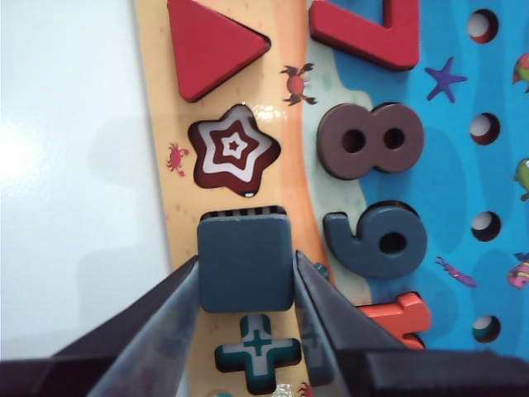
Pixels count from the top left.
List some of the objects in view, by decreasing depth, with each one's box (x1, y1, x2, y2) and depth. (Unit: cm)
1. brown number eight: [317, 103, 424, 179], 13.6 cm
2. red number seven: [309, 0, 419, 70], 12.8 cm
3. red triangle block: [168, 0, 270, 102], 12.4 cm

